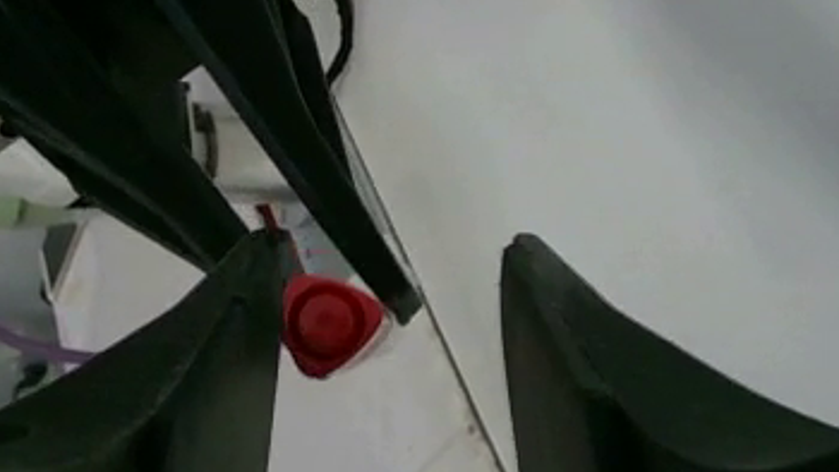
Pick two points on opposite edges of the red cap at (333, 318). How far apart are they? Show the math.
True size ≈ 1.6 cm
Edges: (330, 375), (335, 282)
Size in pixels = √((335 - 330)² + (375 - 282)²) = 93 px
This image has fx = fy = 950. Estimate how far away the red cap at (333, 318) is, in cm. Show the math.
Depth = focal length · true size / size in pixels = 950 · 1.6 / 93 = 16.3 cm
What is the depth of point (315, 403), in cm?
62.0
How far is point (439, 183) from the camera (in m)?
0.529
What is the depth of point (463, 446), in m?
0.498
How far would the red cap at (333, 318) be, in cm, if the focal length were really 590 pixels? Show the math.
Depth = focal length · true size / size in pixels = 590 · 1.6 / 93 = 10.2 cm
